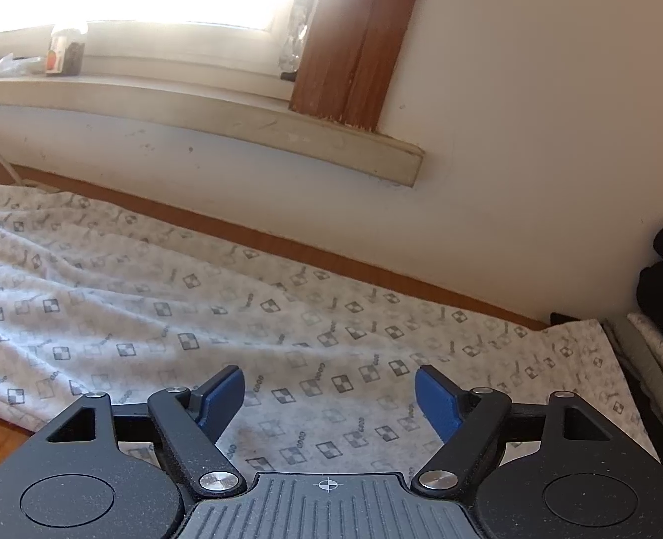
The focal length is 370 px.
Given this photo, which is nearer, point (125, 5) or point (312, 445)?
point (312, 445)

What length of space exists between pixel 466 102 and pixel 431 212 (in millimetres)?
98

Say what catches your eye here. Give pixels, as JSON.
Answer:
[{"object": "white printed garment", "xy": [222, 299]}]

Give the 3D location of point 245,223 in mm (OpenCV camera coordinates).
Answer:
(-78, -43, 331)

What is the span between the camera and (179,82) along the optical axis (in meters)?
0.315

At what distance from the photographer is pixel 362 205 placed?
0.310 meters

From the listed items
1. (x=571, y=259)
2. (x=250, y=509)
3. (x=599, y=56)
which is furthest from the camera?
(x=571, y=259)

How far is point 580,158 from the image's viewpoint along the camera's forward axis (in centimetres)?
26.1

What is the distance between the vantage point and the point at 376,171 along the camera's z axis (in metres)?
0.269

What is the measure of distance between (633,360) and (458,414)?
289mm

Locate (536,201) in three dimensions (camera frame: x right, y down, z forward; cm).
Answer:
(17.7, -6.1, 28.5)

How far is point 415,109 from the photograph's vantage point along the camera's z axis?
0.889ft

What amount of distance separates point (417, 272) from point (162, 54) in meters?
0.340

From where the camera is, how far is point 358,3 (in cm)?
23.9

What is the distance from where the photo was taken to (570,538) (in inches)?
1.57

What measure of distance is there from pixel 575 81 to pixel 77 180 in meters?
0.491

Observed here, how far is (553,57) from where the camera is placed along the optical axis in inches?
9.10

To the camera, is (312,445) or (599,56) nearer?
(312,445)
